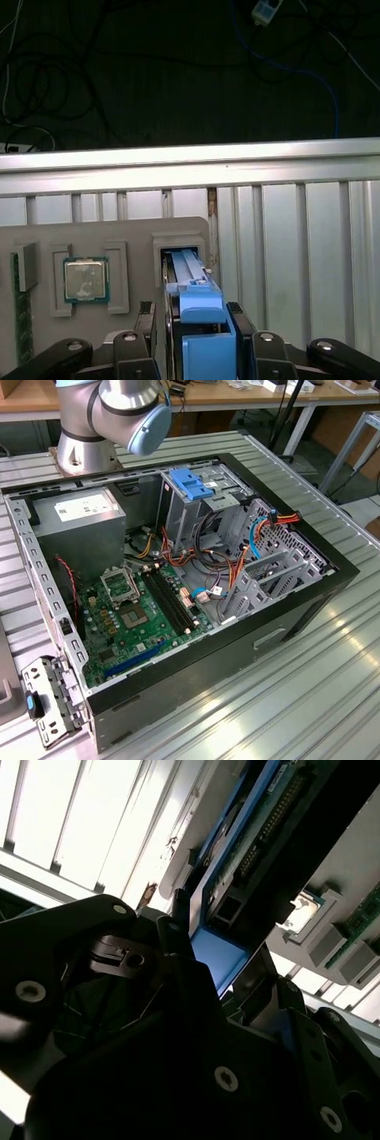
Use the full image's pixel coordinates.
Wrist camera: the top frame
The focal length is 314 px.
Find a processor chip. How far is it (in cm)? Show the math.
Position in the image: (86, 278)
Edges: (85, 258), (86, 302)
Span in the image = sqrt((86 - 85)**2 + (302 - 258)**2) = 44 px
Real span ~ 3.6 cm
Depth = focal length * real span / span in the image = 314 * 3.6 / 44 = 25.7 cm
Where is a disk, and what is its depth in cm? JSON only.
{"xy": [194, 289], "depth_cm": 13.5}
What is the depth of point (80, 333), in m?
0.265
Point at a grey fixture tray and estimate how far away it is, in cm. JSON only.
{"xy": [40, 238], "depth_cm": 26.3}
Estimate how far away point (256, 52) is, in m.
1.099
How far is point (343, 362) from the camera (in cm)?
9.4
